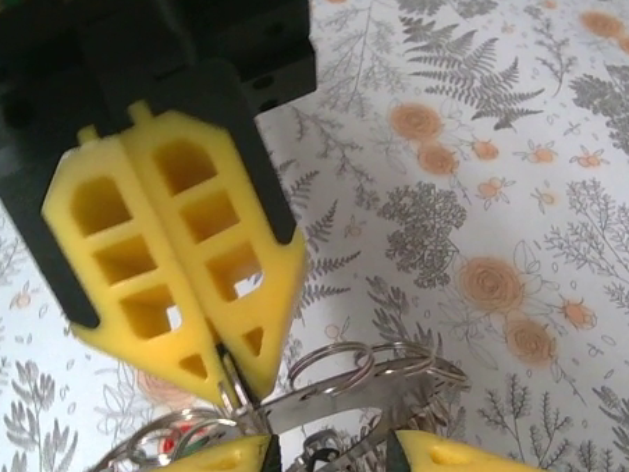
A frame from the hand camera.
### Camera distance of pixel column 313, row 269 (mm)?
Approx. 337 mm

### Pixel column 519, row 411 or pixel column 220, row 174: which one is nearer the camera?
Pixel column 220, row 174

### Pixel column 56, row 242 vs pixel column 313, row 170, which is nearer the lens?
Pixel column 56, row 242

